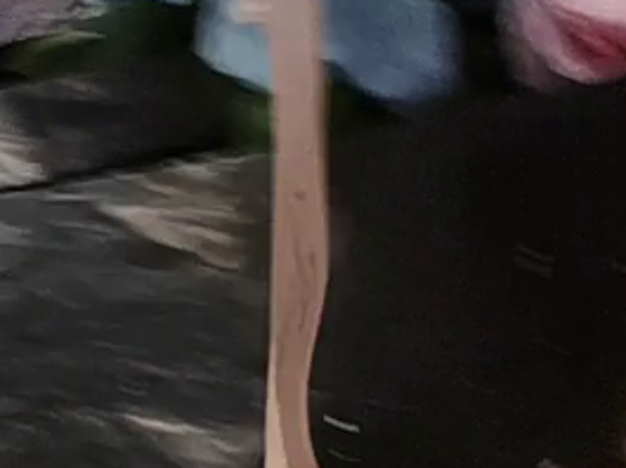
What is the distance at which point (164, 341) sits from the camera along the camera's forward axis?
199mm

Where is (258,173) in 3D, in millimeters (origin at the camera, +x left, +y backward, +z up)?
(12, -174, 13)

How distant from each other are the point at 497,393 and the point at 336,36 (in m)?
0.093

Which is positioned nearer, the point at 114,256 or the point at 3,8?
the point at 114,256

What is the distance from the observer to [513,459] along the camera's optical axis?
199 mm

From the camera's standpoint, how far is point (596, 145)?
17.9 cm

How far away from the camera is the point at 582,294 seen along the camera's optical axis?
0.616 ft

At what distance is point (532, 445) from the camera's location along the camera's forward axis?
0.198 m

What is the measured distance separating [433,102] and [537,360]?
0.222 feet

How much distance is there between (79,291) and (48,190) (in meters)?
0.027

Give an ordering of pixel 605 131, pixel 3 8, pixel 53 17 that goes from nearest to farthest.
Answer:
pixel 605 131
pixel 53 17
pixel 3 8

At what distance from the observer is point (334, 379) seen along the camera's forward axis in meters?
0.188

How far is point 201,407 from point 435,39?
107 millimetres

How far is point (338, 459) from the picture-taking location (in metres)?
0.197

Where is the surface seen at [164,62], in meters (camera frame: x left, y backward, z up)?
(0.034, -0.180, 0.039)

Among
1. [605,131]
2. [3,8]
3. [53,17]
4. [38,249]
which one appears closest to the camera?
[605,131]

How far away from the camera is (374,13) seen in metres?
0.175

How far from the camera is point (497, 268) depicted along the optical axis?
0.593 feet

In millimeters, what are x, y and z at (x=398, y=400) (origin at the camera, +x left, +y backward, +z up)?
(-20, -190, -40)

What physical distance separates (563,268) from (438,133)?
0.046 meters

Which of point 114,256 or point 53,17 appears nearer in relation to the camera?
point 114,256

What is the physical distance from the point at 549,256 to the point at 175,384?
97 millimetres

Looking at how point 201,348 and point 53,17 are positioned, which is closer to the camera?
point 201,348
